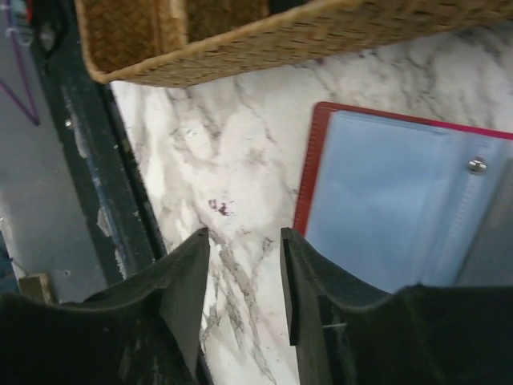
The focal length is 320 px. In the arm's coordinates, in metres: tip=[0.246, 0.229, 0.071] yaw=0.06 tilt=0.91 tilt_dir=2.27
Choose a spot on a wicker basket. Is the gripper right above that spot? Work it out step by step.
Wicker basket: at (139, 42)
Going straight down, the gripper lands at: (299, 215)
Gap right in the image ≈ -0.129 m
Gap up in the image ≈ 0.118 m
Image right, in the arm's axes = (cos(yaw), sin(yaw)) = (cos(0.06), sin(0.06)) = (0.998, 0.060)
Image up, in the arm's axes = (-sin(yaw), cos(yaw)) = (-0.060, 0.998)
Move = gap right × image right + gap up × image up = -0.129 × (0.998, 0.060) + 0.118 × (-0.060, 0.998) = (-0.136, 0.110) m
New position = tip + move = (0.246, 0.229) + (-0.136, 0.110) = (0.110, 0.339) m
Distance to move = √((-0.136)² + 0.110²) = 0.175 m
Lined up (within 0.02 m)? 0.175 ≥ 0.02, so no
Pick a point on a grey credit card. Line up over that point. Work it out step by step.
Grey credit card: at (489, 264)
Going straight down, the gripper lands at: (299, 215)
Gap right in the image ≈ 0.094 m
Gap up in the image ≈ -0.007 m
Image right, in the arm's axes = (cos(yaw), sin(yaw)) = (cos(0.06), sin(0.06)) = (0.998, 0.060)
Image up, in the arm's axes = (-sin(yaw), cos(yaw)) = (-0.060, 0.998)
Move = gap right × image right + gap up × image up = 0.094 × (0.998, 0.060) + (-0.007) × (-0.060, 0.998) = (0.094, -0.001) m
New position = tip + move = (0.246, 0.229) + (0.094, -0.001) = (0.340, 0.228) m
Distance to move = √(0.094² + (-0.001)²) = 0.094 m
Lined up already (within 0.02 m)? 0.094 ≥ 0.02, so no
